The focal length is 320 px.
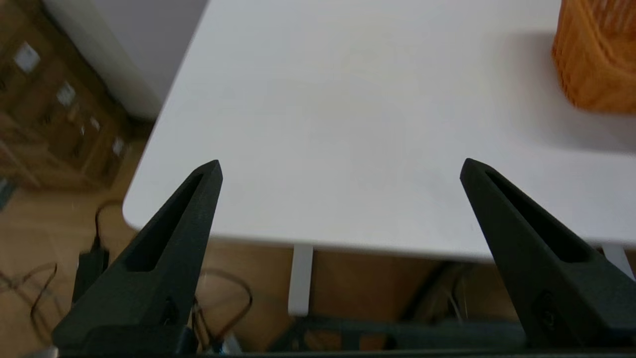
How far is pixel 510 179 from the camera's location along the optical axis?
351mm

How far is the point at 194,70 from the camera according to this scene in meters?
0.44

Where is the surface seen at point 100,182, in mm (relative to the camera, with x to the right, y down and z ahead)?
(-765, -4, 1094)

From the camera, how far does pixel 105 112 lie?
1074mm

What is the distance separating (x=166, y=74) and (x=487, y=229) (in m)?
1.08

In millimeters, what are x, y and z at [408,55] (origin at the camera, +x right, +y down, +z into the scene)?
(119, -178, 445)

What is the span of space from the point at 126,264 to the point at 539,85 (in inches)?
19.42

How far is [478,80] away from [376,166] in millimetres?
195

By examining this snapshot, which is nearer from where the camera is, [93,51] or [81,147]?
[93,51]

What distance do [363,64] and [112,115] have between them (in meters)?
1.05

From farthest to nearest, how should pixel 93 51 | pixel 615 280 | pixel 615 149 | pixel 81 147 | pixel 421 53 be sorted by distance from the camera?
1. pixel 81 147
2. pixel 93 51
3. pixel 421 53
4. pixel 615 149
5. pixel 615 280

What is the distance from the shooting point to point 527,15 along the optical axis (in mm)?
481

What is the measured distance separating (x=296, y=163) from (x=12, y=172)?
1.19 meters

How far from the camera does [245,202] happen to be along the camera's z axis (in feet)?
1.13

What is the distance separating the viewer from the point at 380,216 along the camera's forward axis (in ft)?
1.10

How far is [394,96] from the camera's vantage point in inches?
16.14

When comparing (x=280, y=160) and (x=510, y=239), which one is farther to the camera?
(x=280, y=160)

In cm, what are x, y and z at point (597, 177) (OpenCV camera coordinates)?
(30.2, -0.6, 34.9)

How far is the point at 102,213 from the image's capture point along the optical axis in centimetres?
110.8

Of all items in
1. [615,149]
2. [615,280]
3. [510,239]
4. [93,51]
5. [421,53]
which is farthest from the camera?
[93,51]

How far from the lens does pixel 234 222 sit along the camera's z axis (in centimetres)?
33.5

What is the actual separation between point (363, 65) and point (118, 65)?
87.9 centimetres

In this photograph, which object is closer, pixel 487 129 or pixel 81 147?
pixel 487 129
